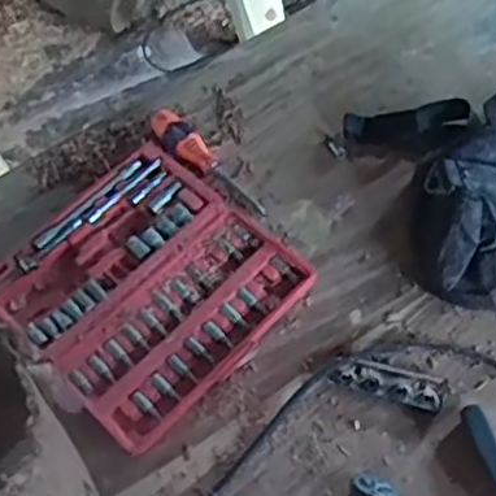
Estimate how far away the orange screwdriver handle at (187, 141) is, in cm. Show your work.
Opposite edges: (152, 115), (213, 168)
Actual size ≈ 9.0 cm
Apparent size = √((213 − 152)² + (168 − 115)²) = 81 px
Focal length ≈ 800 px
Depth = focal length × actual size / apparent size = 800 × 9.0 / 81 = 88.9 cm
